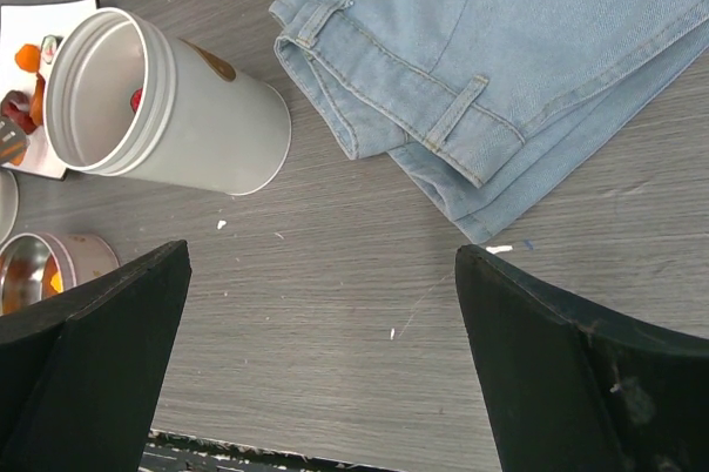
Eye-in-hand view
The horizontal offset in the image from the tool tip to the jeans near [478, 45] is 10.5 centimeters to the right.
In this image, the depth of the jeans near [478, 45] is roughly 31.2 centimeters.
